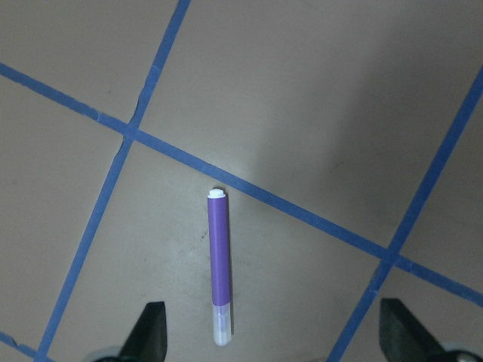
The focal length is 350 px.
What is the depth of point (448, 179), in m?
0.276
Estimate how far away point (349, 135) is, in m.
0.282
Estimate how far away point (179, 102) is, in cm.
29.5
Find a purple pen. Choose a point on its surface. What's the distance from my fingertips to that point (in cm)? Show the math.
Where the fingertips would meet: pixel (270, 307), depth ≈ 16.0 cm
Purple pen: pixel (216, 197), depth ≈ 28.8 cm
Forward = object depth − fingertip depth = 28.8 − 16.0 = 12.8 cm
Right of the fingertips ≈ -3.4 cm
Down from the fingertips ≈ -4.5 cm
Straight-line distance = √(forward² + right² + down²) = √(12.8² + (-3.4)² + (-4.5)²) = 14.0 cm
